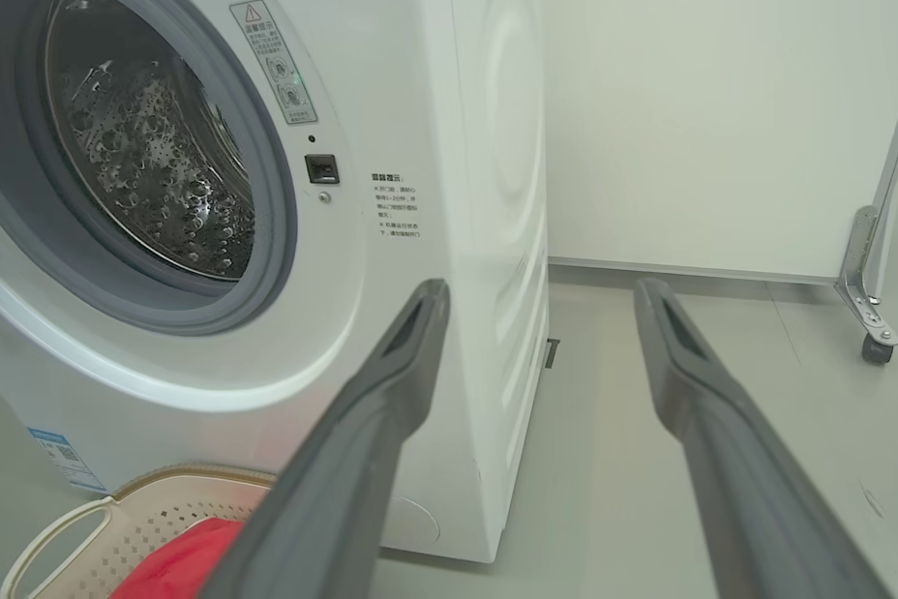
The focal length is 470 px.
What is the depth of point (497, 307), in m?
0.461
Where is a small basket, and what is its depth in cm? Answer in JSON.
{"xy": [177, 495], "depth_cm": 48.9}
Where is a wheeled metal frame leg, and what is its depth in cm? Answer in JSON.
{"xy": [883, 341], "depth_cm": 76.4}
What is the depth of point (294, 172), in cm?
33.2
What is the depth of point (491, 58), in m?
0.396
